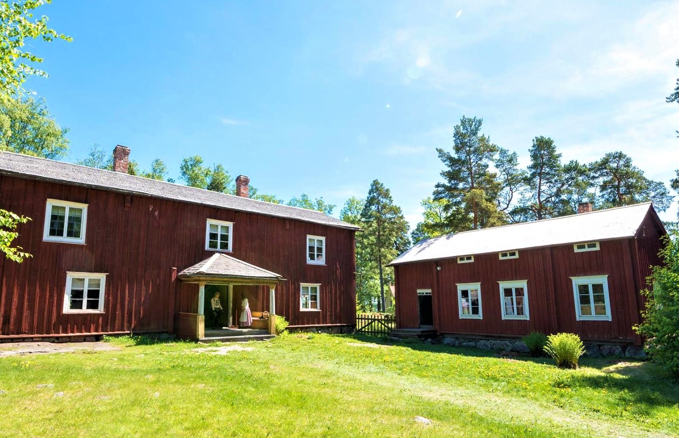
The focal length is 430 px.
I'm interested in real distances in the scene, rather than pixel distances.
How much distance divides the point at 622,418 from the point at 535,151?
35501 mm

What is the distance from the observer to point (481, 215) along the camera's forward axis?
37054 millimetres

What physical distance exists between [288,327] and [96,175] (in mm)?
11396

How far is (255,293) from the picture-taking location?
21.7m

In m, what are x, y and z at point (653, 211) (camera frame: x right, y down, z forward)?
(13.55, -0.33, 18.92)

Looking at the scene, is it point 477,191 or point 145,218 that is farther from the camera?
point 477,191

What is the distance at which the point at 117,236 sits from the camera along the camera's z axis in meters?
17.1

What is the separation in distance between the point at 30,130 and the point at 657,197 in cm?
5119

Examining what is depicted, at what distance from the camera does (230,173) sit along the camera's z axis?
47.9m

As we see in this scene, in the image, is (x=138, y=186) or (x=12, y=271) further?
(x=138, y=186)

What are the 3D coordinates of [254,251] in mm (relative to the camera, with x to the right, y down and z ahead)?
(-4297, 1633, 21470)

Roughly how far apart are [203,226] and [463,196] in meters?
25.9

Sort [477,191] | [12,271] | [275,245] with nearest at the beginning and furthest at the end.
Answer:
1. [12,271]
2. [275,245]
3. [477,191]

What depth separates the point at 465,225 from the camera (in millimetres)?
38155

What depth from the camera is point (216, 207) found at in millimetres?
20212

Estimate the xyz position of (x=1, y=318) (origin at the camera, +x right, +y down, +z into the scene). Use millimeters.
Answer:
(-11553, 3389, 14293)

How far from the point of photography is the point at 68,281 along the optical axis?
51.7 ft

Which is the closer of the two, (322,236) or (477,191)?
(322,236)

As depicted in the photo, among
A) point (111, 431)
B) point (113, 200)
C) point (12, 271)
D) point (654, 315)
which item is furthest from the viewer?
point (113, 200)

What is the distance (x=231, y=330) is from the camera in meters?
18.9

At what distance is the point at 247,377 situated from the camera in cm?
1004

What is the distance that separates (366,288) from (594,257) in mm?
46312

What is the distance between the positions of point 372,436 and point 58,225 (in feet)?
48.8
